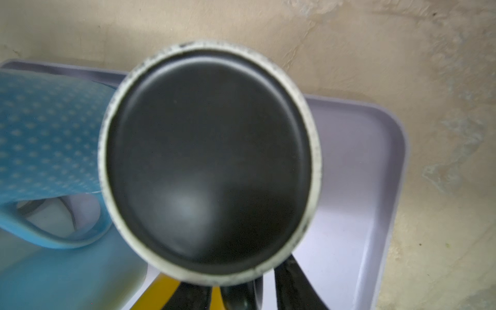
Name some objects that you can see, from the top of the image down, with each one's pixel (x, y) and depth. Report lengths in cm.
1. lavender plastic tray: [342, 253], 15.1 cm
2. yellow object: [163, 288], 14.0 cm

